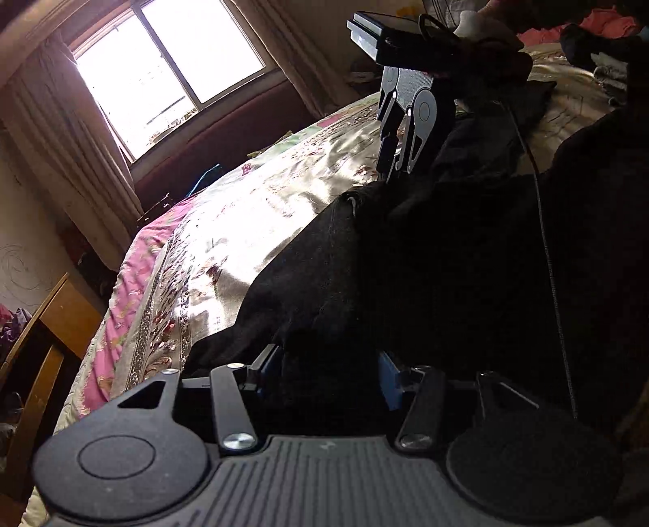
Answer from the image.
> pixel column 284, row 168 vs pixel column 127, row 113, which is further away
Pixel column 127, row 113.
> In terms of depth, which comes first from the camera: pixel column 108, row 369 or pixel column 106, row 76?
Pixel column 108, row 369.
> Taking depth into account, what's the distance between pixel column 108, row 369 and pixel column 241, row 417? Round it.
Approximately 0.49 metres.
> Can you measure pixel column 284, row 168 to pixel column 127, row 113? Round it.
Approximately 2.13 metres.
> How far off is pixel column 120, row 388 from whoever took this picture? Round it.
Approximately 0.33 metres.
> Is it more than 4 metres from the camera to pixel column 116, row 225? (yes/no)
No.
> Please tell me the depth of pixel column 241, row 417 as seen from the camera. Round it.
Approximately 0.07 metres.
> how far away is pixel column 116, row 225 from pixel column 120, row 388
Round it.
Approximately 1.96 metres.
